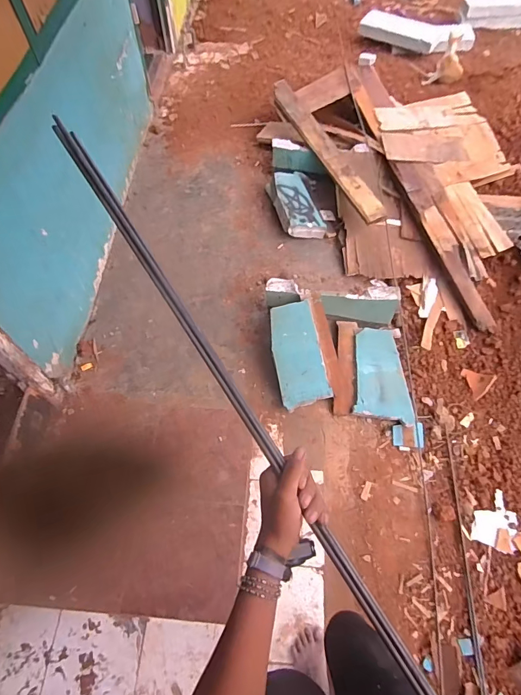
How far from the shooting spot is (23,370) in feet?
4.638

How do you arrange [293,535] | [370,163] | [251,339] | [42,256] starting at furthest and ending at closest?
[370,163], [251,339], [42,256], [293,535]

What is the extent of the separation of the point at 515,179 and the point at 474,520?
1.936m

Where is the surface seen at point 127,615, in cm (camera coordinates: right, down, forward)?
(-44.5, 89.3, 118.9)

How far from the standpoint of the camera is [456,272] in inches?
81.85

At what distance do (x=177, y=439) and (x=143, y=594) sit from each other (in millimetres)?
564

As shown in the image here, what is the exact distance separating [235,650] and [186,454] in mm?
1170

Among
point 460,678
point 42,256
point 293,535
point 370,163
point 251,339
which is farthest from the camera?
point 370,163

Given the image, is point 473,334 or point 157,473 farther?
point 473,334

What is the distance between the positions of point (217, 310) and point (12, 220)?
886 millimetres

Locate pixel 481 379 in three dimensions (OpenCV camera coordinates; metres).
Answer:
(0.996, 0.158, 1.791)

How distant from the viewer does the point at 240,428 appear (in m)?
1.603

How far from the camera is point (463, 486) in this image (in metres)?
1.533

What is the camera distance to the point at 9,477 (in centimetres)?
139.1

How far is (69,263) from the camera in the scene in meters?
1.715

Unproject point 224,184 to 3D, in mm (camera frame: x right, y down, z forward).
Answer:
(-229, -959, 2480)

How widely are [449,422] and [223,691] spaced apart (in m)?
1.610

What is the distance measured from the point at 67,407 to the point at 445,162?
7.705 ft

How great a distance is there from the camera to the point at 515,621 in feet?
4.155

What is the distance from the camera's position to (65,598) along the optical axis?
47.63 inches

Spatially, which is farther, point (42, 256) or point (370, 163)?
point (370, 163)

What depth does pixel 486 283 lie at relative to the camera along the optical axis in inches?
82.28

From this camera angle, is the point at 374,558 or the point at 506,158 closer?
the point at 374,558
